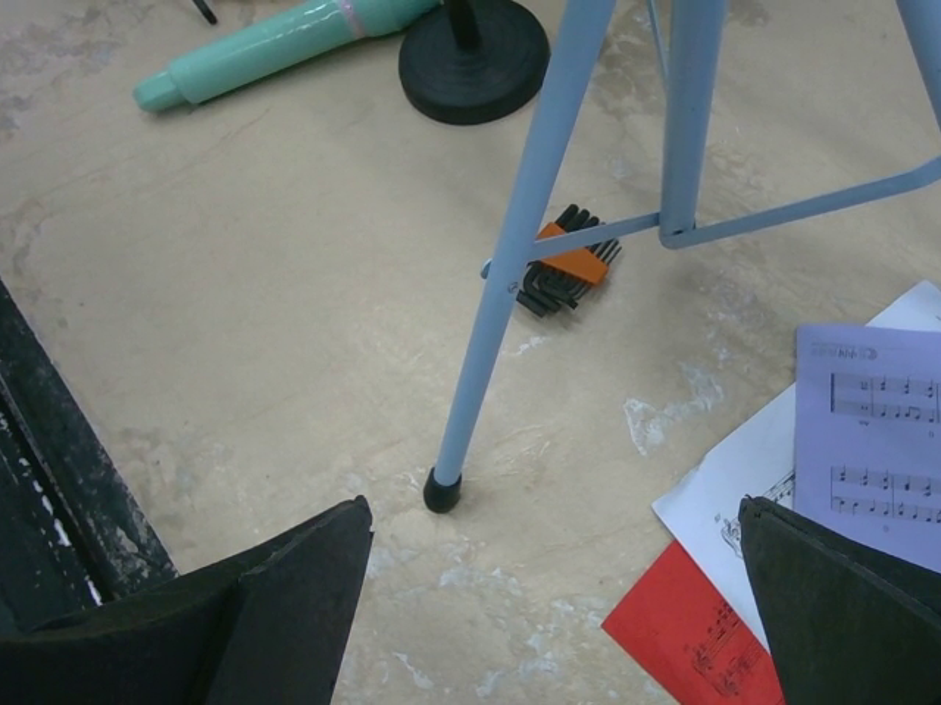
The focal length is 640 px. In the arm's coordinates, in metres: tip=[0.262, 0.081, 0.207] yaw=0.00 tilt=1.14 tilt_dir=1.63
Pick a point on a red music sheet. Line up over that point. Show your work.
Red music sheet: at (671, 623)
Going straight down, the gripper lands at: (598, 580)
Offset right in the picture ≈ 0.036 m
Offset up in the picture ≈ -0.021 m
Picture right, in the arm's axes = (cos(yaw), sin(yaw)) = (cos(0.00), sin(0.00)) = (1.000, 0.000)
Picture up, in the arm's axes = (-sin(yaw), cos(yaw)) = (0.000, 1.000)
Move = offset right · picture right + offset up · picture up = 0.036 · (1.000, 0.000) + (-0.021) · (0.000, 1.000) = (0.036, -0.021) m
New position = tip + move = (0.262, 0.081) + (0.036, -0.021) = (0.298, 0.060) m
Distance to move = √(0.036² + (-0.021)²) = 0.042 m
Lined up before moving (within 0.02 m)? 0.042 ≥ 0.02, so no
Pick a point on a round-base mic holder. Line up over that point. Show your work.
Round-base mic holder: at (472, 62)
Going straight down, the gripper lands at: (598, 580)
Offset right in the picture ≈ -0.077 m
Offset up in the picture ≈ 0.339 m
Picture right, in the arm's axes = (cos(yaw), sin(yaw)) = (cos(0.00), sin(0.00)) = (1.000, 0.000)
Picture up, in the arm's axes = (-sin(yaw), cos(yaw)) = (0.000, 1.000)
Move = offset right · picture right + offset up · picture up = -0.077 · (1.000, 0.000) + 0.339 · (0.000, 1.000) = (-0.077, 0.339) m
New position = tip + move = (0.262, 0.081) + (-0.077, 0.339) = (0.185, 0.420) m
Distance to move = √((-0.077)² + 0.339²) = 0.348 m
Lined up before moving (within 0.02 m)? 0.348 ≥ 0.02, so no
